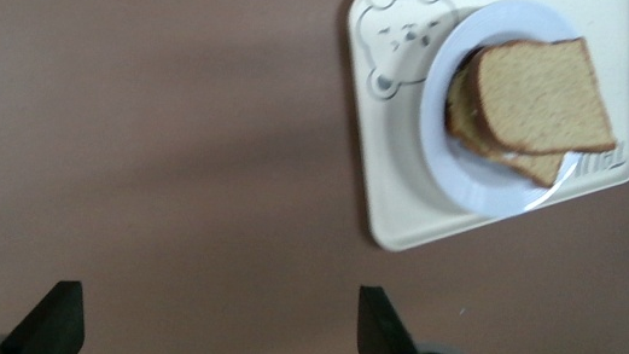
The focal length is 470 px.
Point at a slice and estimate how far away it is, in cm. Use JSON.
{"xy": [539, 105], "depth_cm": 43.3}
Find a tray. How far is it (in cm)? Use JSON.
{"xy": [412, 214], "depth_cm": 49.2}
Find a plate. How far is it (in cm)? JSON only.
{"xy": [482, 186], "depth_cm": 48.6}
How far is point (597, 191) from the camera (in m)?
0.56
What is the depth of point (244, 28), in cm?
41.9
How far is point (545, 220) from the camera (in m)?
0.54
